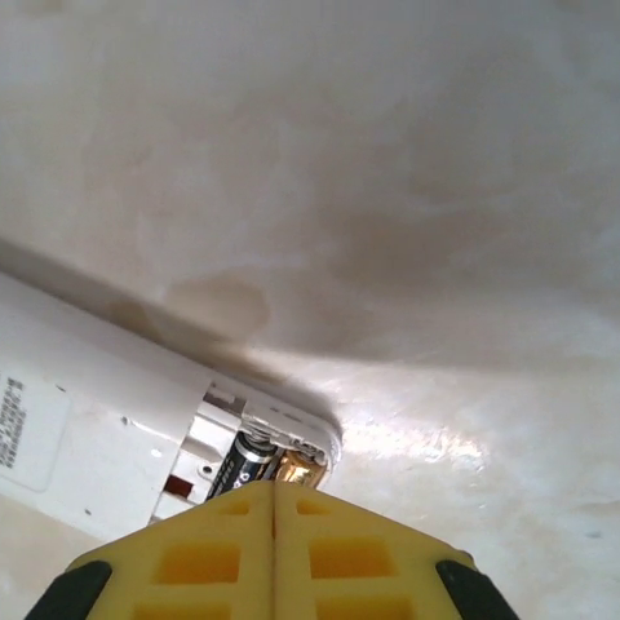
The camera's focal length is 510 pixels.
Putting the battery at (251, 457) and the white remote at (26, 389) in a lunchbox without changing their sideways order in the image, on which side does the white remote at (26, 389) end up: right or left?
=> left
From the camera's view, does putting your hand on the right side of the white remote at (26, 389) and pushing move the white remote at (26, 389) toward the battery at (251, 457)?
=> no
